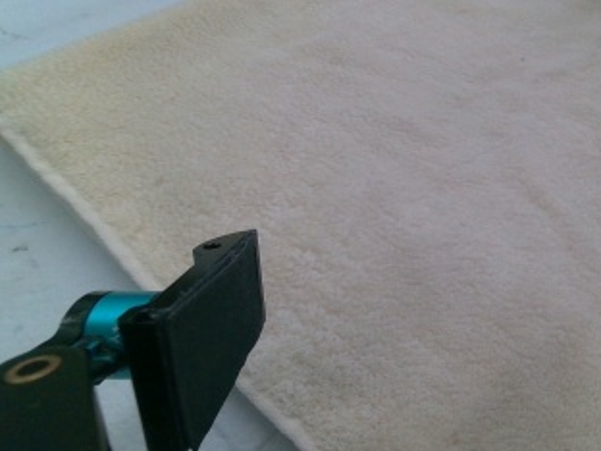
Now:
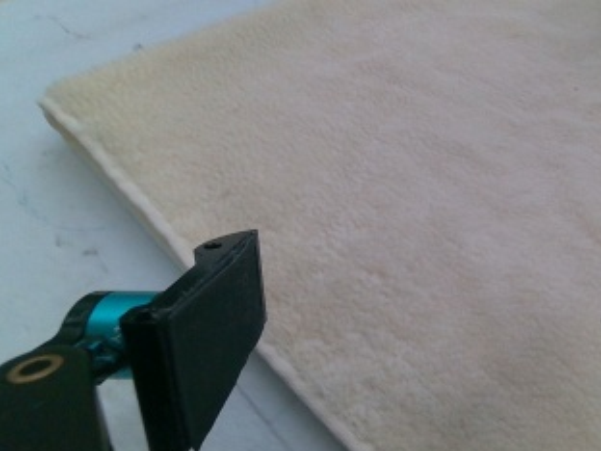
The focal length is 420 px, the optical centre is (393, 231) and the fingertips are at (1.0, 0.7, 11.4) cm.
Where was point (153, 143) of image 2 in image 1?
[82, 135]
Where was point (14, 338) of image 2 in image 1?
out of view
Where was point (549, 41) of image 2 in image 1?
[497, 14]
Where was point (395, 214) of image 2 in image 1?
[332, 191]
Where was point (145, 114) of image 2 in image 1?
[74, 106]
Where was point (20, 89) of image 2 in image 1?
out of view
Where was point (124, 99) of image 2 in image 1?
[50, 92]
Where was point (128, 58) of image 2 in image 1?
[56, 52]
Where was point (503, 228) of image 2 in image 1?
[442, 198]
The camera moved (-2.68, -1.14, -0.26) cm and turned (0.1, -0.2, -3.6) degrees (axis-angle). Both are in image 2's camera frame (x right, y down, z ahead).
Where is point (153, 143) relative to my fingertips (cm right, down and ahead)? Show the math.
Same point in image 1: (82, 135)
Lens distortion: small
Without the rotation = (82, 135) rotated by (-0.1, 0.2, 3.6) degrees = (91, 117)
Parallax in x = 91 − 153 = -62 px
Pixels from centre = 91 − 393 = -302 px
Depth = (focal length × move right − pixels from centre × move ahead) / parallax = (420 × (-2.68) − (-302) × (-0.26)) / (-62) = (-1125.6 − 78.52) / (-62) = -1204.12 / (-62) = 19.4 cm
Right of the camera = (x − centre x) × depth / focal length = (153 − 393) × 19.4 / 420 = -11.1 cm
Down from the camera = (y − centre y) × depth / focal length = (143 − 231) × 19.4 / 420 = -4.1 cm
Offset = (right, down, depth) − fingertips = (-11.1, -4.1, 19.4) − (1.0, 0.7, 11.4) = (-12.1, -4.8, 8.0) cm
Would the fingertips close on that exact spot? no
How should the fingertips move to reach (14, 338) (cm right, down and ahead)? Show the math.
Same point in image 1: out of view, so can't triangulate
Depth by eye ≈ 14.4 cm
Right of the camera = (x − centre x) × depth / focal length = (14 − 393) × 14.4 / 420 = -13.0 cm
Down from the camera = (y − centre y) × depth / focal length = (338 − 231) × 14.4 / 420 = 3.7 cm
Offset = (right, down, depth) − fingertips = (-13.0, 3.7, 14.4) − (1.0, 0.7, 11.4) = (-14.0, 3.0, 3.0) cm
Would the fingertips close on that exact spot? no
